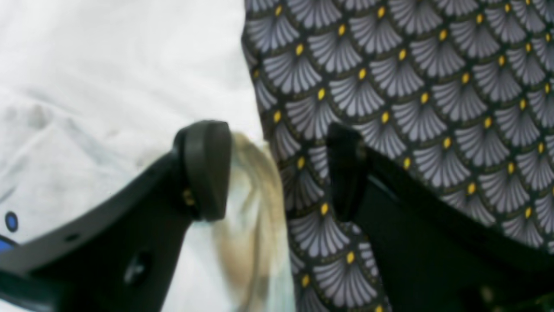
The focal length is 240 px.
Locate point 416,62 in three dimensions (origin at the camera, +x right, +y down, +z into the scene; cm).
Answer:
(8.3, -5.6, 14.1)

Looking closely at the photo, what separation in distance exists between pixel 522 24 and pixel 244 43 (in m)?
0.175

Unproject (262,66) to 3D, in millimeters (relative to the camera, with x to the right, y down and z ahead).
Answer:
(-9, -51, 136)

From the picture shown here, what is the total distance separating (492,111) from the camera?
0.461 ft

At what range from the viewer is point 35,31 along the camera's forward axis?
0.441 ft

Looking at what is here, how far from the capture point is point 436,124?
0.454 ft

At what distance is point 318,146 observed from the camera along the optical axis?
0.440 ft

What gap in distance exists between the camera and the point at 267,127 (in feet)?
0.437

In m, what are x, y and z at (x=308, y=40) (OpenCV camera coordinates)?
(0.018, -0.068, 0.139)

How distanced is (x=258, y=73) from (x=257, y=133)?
3.5 cm

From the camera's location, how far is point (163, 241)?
0.244ft

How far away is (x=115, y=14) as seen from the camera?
138 millimetres

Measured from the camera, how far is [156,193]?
0.235 feet

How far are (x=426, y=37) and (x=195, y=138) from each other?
0.488 ft

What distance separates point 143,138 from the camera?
13.0 centimetres

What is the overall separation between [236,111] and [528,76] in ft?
0.590

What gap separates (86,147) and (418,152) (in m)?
0.186

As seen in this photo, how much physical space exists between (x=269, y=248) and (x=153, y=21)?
0.476ft
